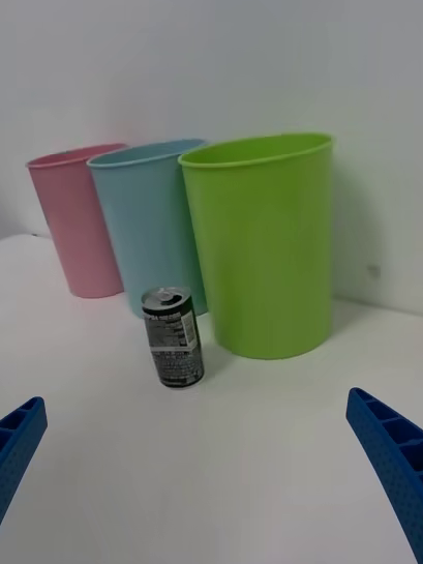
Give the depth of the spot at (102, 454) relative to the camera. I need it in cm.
36.6 centimetres
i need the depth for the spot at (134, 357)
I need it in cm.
50.2 centimetres
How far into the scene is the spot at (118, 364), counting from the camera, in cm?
49.3 centimetres
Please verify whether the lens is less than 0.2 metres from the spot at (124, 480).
no
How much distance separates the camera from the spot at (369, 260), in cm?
51.1 centimetres
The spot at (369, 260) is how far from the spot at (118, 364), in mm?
335 millimetres
